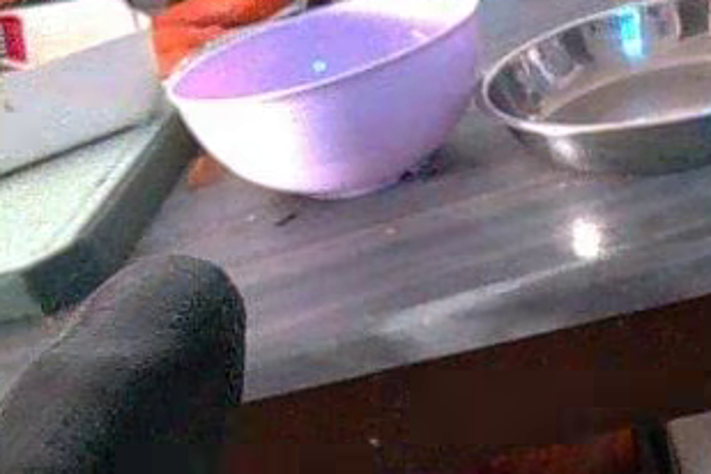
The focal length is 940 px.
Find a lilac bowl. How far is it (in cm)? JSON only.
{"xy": [327, 100], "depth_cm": 35.4}
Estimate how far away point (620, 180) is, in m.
0.355
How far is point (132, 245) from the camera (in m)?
0.427
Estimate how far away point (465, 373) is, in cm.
31.6
